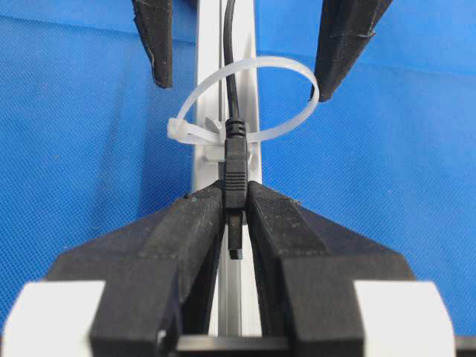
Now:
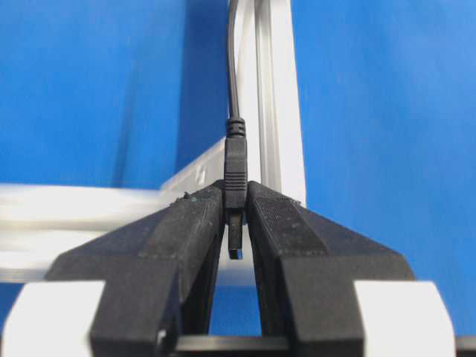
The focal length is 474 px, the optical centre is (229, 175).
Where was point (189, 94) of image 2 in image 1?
hidden
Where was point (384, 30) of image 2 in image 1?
[388, 209]
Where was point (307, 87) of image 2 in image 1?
hidden
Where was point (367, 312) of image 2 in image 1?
on the gripper
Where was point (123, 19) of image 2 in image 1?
[62, 216]
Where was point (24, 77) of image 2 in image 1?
out of view
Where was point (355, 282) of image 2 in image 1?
on the gripper
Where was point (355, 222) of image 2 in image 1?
out of view
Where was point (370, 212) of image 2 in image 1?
out of view
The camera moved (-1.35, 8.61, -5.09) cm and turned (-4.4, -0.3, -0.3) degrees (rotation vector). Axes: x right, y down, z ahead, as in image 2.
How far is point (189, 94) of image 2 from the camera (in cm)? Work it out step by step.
Match in image 1: hidden, so can't triangulate
Depth by eye ≈ 23.7 cm
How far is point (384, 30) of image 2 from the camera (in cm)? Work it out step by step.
Match in image 1: (388, 209)
Lens distortion: small
With the camera's turn undone = (388, 209) rotated by (4.4, 0.3, 0.3) degrees = (390, 173)
Shift in y = 173 - 30 = 143 px
Pixels from centre = 173 - 175 = -2 px
Depth = (focal length * move down - pixels from centre * move ahead) / shift = (474 * 8.61 - (-2) * (-5.09)) / 143 = (4081.14 - 10.18) / 143 = 4070.96 / 143 = 28.5 cm
